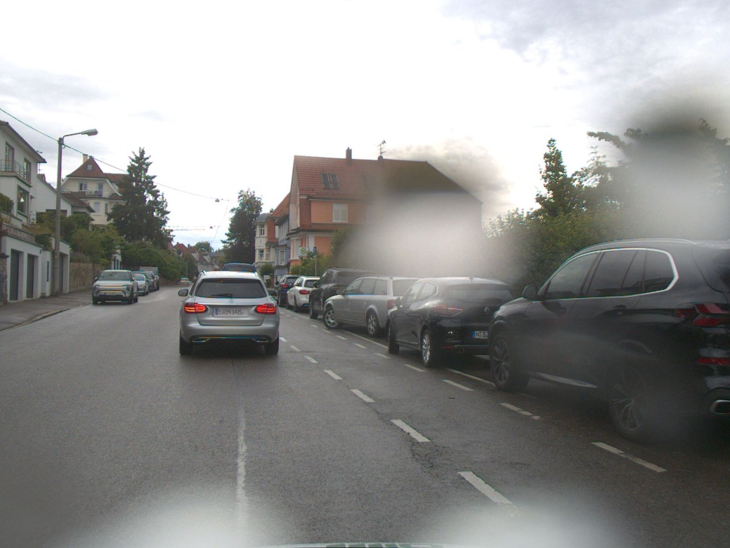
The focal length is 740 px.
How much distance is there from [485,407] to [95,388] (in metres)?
4.79

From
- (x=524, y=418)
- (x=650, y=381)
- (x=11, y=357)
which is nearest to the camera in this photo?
(x=650, y=381)

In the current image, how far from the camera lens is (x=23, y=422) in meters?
7.22

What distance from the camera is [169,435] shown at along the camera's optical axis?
6.51 metres

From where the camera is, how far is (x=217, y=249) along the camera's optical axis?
1212cm

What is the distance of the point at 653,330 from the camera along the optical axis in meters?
6.44

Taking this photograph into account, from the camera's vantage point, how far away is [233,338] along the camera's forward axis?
12222 mm

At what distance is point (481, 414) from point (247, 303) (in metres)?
5.78

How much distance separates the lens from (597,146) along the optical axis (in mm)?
18142

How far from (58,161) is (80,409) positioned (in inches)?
1371

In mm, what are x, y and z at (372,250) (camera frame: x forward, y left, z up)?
(33046, -346, 997)

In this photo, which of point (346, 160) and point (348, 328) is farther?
point (346, 160)

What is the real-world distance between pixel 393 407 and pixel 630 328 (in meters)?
2.52

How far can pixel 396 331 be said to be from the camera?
14.3 metres

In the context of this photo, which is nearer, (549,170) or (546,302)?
(546,302)

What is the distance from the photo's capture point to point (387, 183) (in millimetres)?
73374

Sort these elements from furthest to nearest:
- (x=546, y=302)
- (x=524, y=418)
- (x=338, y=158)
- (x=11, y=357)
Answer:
(x=338, y=158)
(x=11, y=357)
(x=546, y=302)
(x=524, y=418)

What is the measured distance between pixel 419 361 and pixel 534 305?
11.4 ft

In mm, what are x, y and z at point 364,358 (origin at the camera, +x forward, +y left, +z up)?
(12246, 1, -1340)

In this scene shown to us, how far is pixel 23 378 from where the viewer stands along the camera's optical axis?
10.1 m

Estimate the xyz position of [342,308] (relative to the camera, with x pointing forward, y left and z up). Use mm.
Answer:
(19991, 619, -884)

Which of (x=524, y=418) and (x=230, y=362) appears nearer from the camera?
(x=524, y=418)

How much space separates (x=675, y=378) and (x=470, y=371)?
466cm
